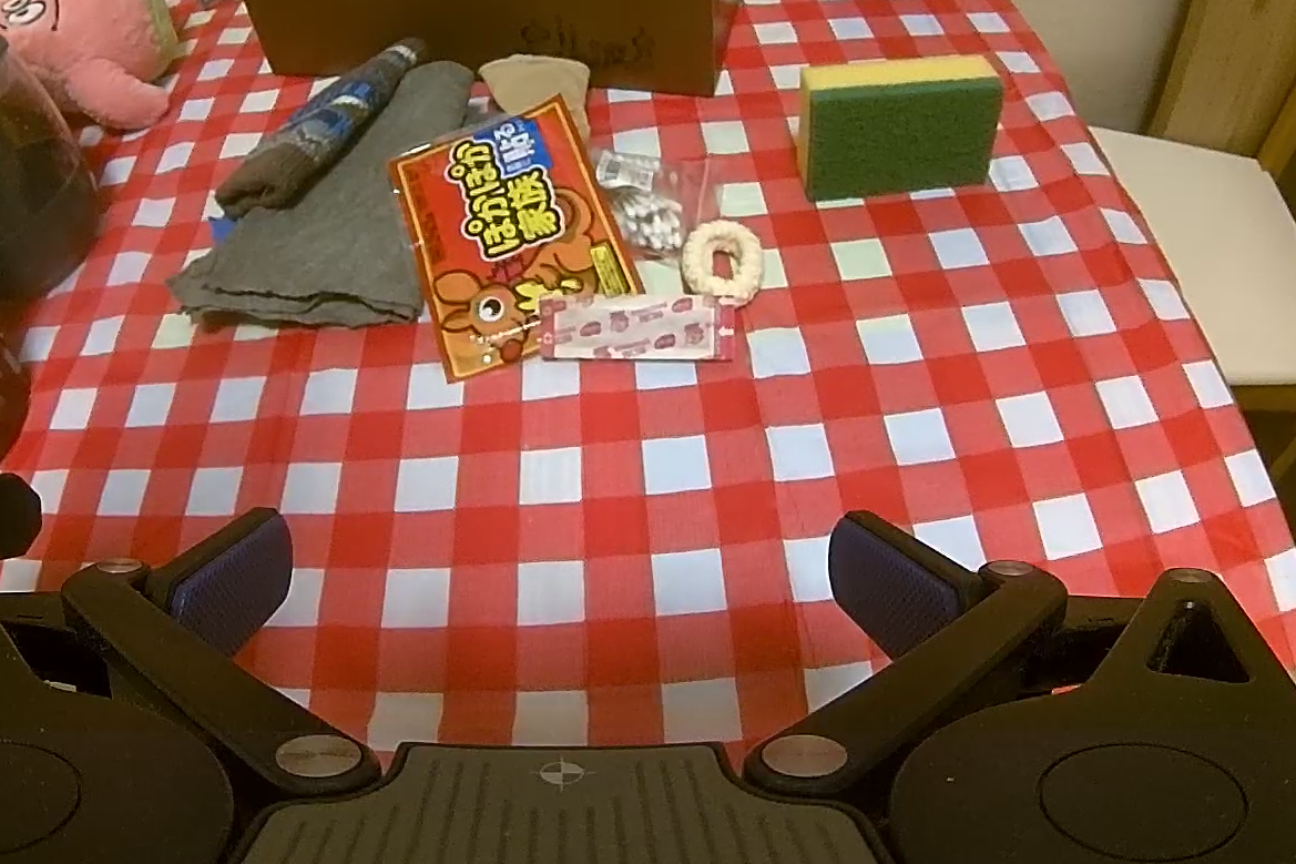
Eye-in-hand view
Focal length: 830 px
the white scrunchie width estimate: 0.04 meters
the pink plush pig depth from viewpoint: 0.52 meters
